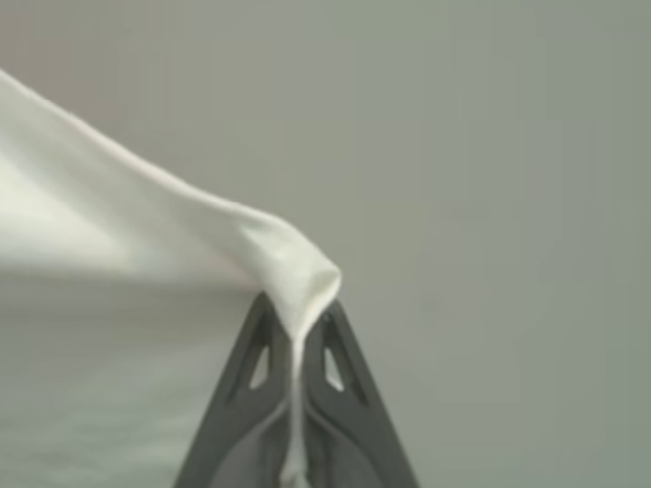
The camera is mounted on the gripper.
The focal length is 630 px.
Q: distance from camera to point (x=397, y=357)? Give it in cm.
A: 31.6 cm.
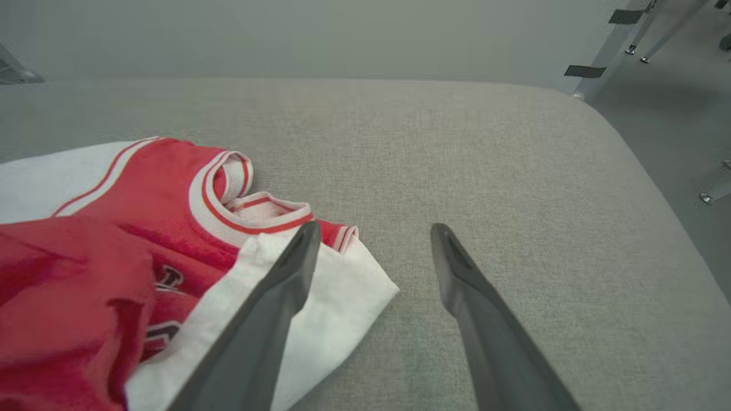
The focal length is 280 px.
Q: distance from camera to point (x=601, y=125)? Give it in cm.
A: 29.7 cm.
